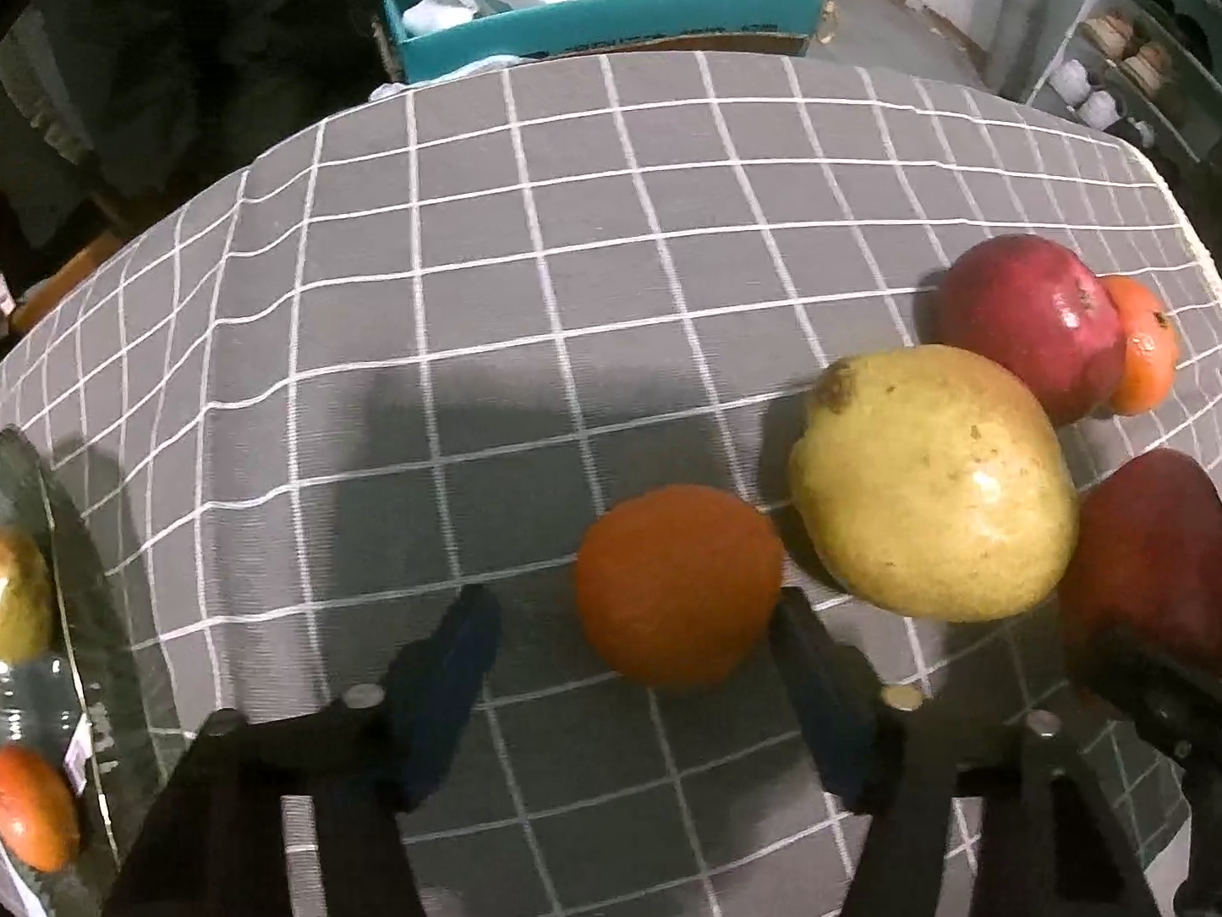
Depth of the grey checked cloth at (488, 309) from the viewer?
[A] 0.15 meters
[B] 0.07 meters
A
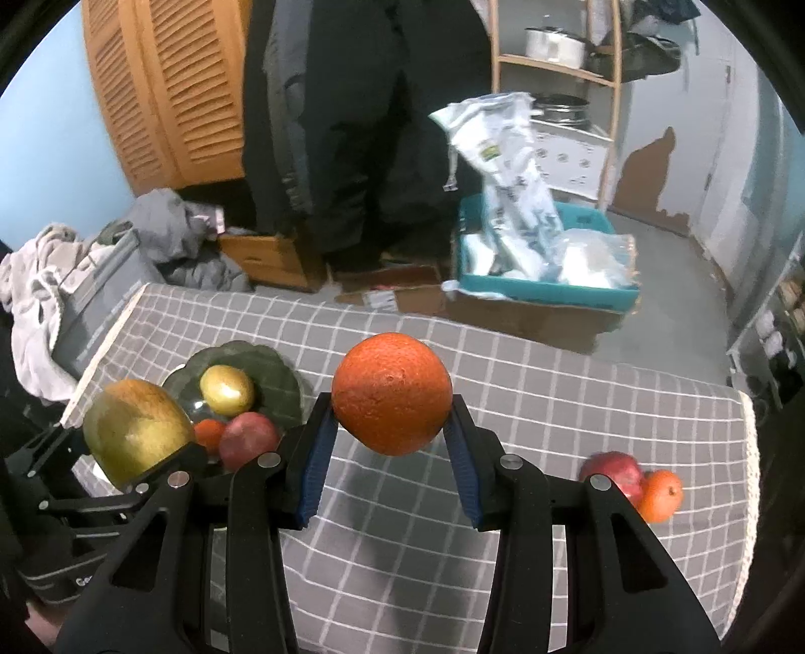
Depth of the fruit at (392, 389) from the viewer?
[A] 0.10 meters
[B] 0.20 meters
A
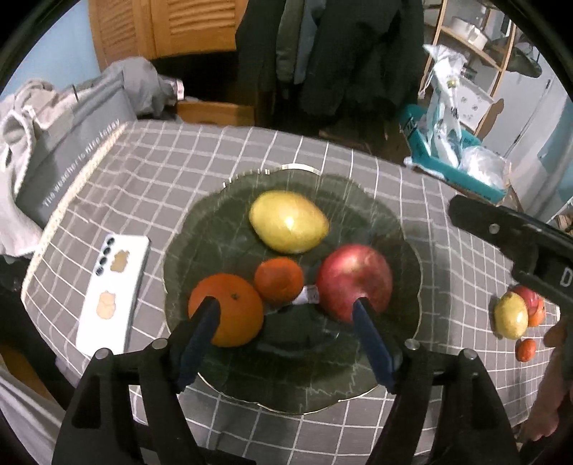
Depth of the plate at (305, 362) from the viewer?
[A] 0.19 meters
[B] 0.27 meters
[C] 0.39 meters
A
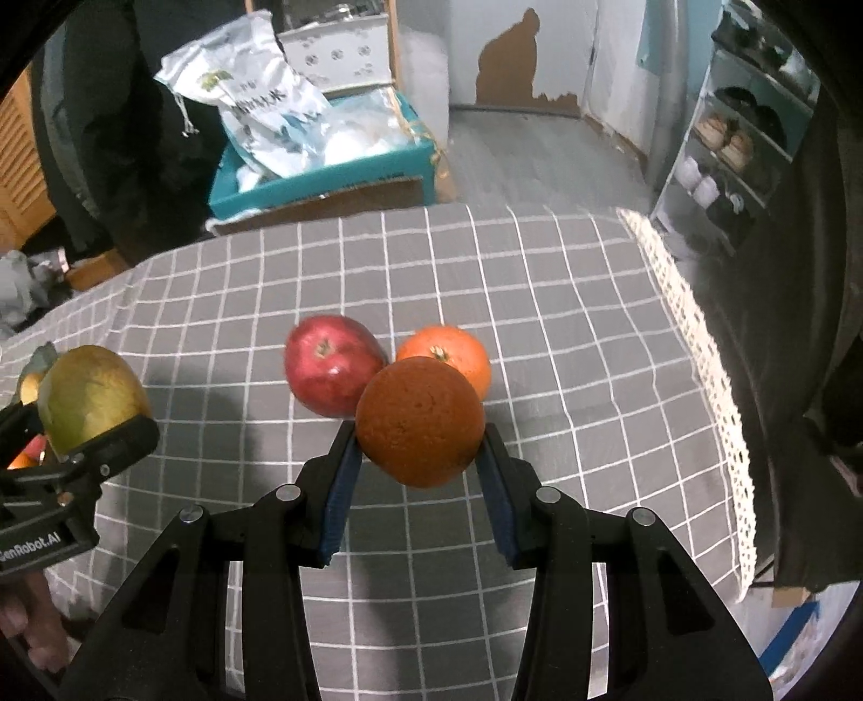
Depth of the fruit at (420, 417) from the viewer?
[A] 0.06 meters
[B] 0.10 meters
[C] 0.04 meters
B
